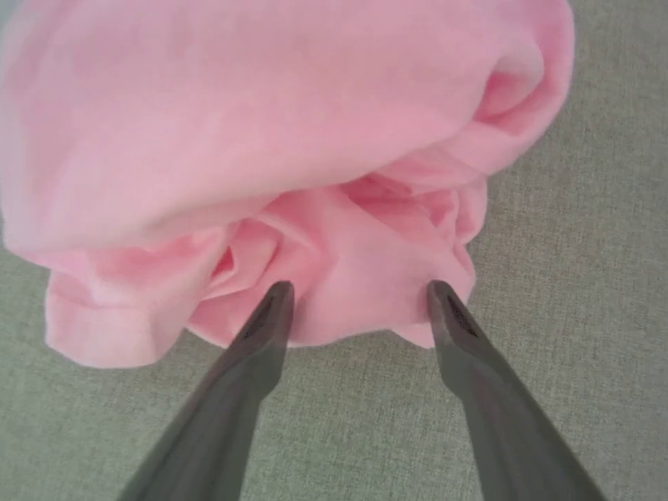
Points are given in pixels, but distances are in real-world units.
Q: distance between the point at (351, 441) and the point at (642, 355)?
The actual distance between the point at (351, 441) and the point at (642, 355) is close to 0.133 meters.
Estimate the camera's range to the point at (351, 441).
The image puts the point at (351, 441) at a depth of 0.141 meters.
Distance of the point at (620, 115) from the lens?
The image puts the point at (620, 115) at a depth of 0.153 meters.
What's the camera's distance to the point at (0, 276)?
The range from the camera to the point at (0, 276) is 0.167 meters.
